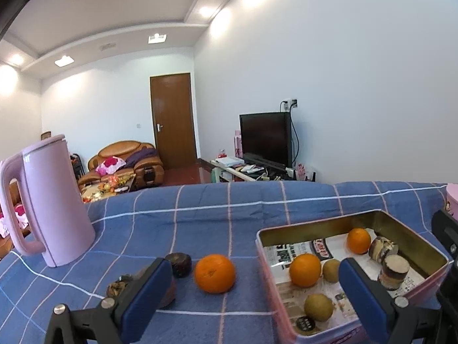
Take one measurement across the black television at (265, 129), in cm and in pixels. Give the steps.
True span ≈ 43.8 cm
Opposite edges: (264, 112), (267, 161)
Span in the image = √((267 − 264)² + (161 − 112)²) = 49 px
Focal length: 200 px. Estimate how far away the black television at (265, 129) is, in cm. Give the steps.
Depth = focal length × true span ÷ span in the image = 200 × 43.8 ÷ 49 = 178.8 cm
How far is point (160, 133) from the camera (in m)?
3.693
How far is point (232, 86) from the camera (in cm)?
231.8
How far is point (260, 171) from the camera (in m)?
1.776
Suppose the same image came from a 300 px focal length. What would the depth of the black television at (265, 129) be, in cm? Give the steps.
Depth = focal length × true span ÷ span in the image = 300 × 43.8 ÷ 49 = 268.2 cm
